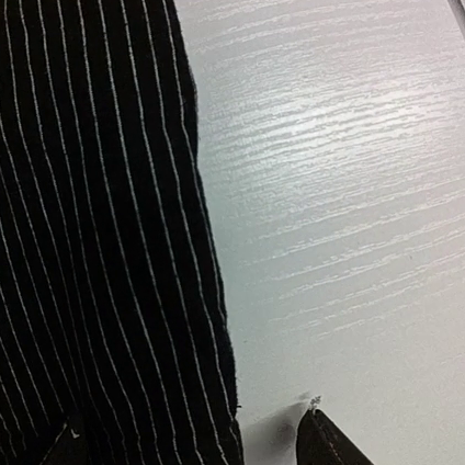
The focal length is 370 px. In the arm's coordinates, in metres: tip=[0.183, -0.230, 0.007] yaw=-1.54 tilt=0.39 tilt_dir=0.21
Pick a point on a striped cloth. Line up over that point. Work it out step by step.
Striped cloth: at (35, 275)
Going straight down, the gripper lands at: (192, 425)
Error right in the image ≈ -0.044 m
Error up in the image ≈ 0.043 m
Image right, in the arm's axes = (cos(yaw), sin(yaw)) = (cos(-1.54), sin(-1.54)) = (0.031, -1.000)
Image up, in the arm's axes = (-sin(yaw), cos(yaw)) = (1.000, 0.031)
Move = error right × image right + error up × image up = -0.044 × (0.031, -1.000) + 0.043 × (1.000, 0.031) = (0.042, 0.045) m
Goal = tip + move = (0.183, -0.230) + (0.042, 0.045) = (0.225, -0.185) m
Length of the move = √(0.042² + 0.045²) = 0.062 m
Lined up to begin with (within 0.02 m)? 0.062 ≥ 0.02, so no
